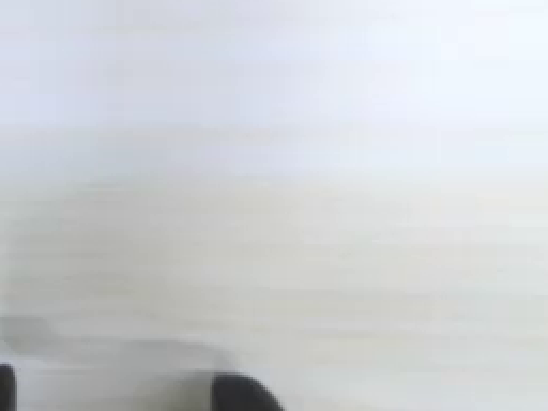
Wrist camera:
Please compute the straight-line distance between the surface at [144, 272] and the surface at [364, 125].
1.8 in
Distance of the surface at [480, 332] from the lens?
5.7 in
Say the depth of the surface at [281, 296].
5.4 in
How far away from the viewer does the surface at [452, 39] sit?
5.5 in
Find the depth of the surface at [364, 125].
5.5 in
distance the surface at [97, 80] and the surface at [281, 296]
2.0 in
Can you tell how far the surface at [144, 272] is from the camera?
5.3 in
